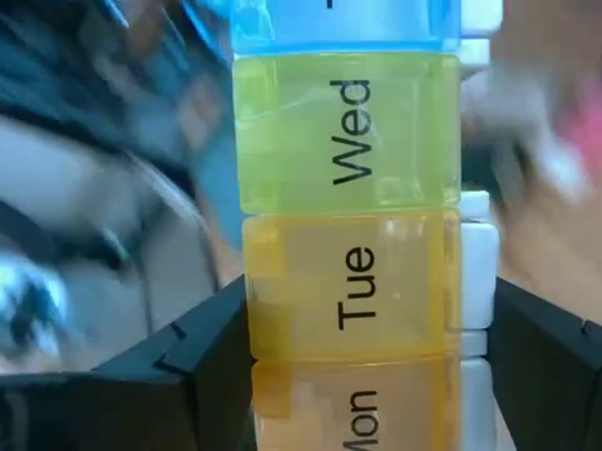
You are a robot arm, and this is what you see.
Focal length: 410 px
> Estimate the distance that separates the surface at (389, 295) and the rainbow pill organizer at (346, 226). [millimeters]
16 millimeters
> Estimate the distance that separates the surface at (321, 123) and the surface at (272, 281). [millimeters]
33 millimeters
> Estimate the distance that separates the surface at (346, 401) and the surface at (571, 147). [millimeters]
301 millimeters
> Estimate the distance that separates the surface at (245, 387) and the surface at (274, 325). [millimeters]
14 millimeters
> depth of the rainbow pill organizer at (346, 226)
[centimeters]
8 centimeters
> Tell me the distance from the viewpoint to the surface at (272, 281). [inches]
3 inches
